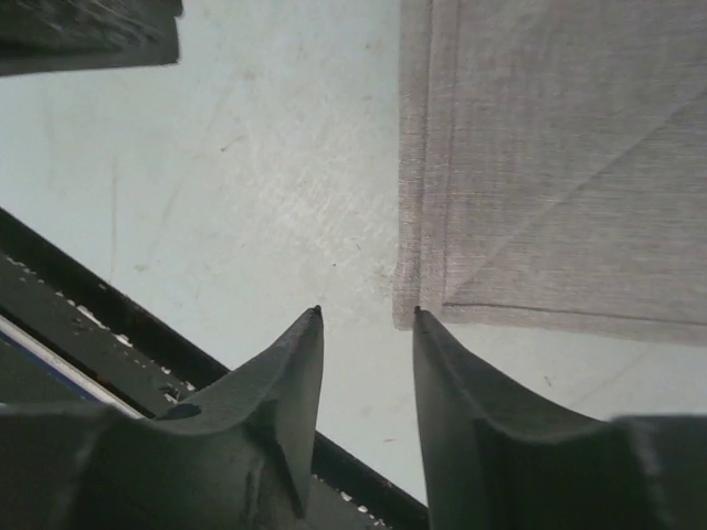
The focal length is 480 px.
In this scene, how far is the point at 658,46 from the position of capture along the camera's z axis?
0.17 metres

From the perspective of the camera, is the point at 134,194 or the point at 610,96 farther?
the point at 134,194

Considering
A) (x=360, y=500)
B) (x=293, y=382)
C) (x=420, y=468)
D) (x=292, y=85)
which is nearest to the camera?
(x=293, y=382)

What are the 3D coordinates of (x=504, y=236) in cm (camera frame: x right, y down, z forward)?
(6.7, -1.2, 20.8)

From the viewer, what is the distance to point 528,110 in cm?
18.5

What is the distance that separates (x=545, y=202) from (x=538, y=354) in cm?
7.6

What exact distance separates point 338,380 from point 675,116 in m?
0.20

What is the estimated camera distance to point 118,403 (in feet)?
1.02

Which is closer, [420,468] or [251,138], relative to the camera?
[251,138]

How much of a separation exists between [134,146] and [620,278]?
23.5 cm

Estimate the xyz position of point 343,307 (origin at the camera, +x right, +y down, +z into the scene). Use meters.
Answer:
(-0.005, 0.022, 0.244)

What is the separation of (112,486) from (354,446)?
0.26m

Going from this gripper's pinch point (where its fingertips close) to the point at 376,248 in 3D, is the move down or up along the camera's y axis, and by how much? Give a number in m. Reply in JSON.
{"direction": "up", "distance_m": 0.025}

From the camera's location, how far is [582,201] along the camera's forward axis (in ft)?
0.64

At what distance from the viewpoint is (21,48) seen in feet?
0.35

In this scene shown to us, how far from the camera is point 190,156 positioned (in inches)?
9.11

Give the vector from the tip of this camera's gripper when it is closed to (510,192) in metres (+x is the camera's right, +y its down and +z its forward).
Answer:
(0.063, -0.048, 0.050)

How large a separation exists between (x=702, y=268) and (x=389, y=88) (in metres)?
0.15

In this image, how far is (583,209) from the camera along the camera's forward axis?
19.4cm

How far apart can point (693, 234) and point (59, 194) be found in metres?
0.31

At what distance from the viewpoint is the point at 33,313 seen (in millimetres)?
299

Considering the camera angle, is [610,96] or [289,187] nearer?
[610,96]

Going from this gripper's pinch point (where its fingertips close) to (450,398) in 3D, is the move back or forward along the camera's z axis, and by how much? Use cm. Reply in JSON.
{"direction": "back", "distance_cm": 6.7}

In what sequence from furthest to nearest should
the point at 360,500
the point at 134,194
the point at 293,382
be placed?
the point at 360,500 > the point at 134,194 > the point at 293,382

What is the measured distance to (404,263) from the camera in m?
0.23

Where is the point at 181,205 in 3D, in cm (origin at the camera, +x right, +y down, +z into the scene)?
(-8.7, -3.0, 24.4)

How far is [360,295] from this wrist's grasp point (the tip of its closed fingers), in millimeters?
89
